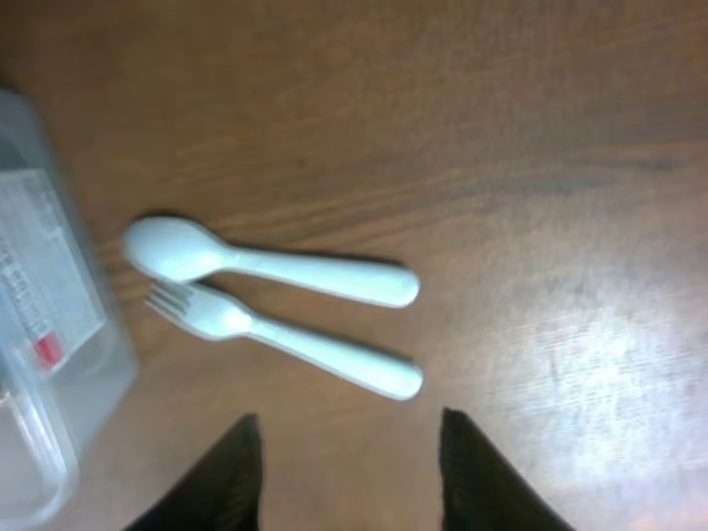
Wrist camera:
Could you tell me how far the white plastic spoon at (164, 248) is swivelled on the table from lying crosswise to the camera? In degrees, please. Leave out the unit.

12

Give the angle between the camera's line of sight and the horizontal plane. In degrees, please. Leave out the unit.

74

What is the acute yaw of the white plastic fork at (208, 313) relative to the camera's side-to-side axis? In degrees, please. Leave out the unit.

21

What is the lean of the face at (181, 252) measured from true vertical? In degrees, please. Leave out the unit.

85

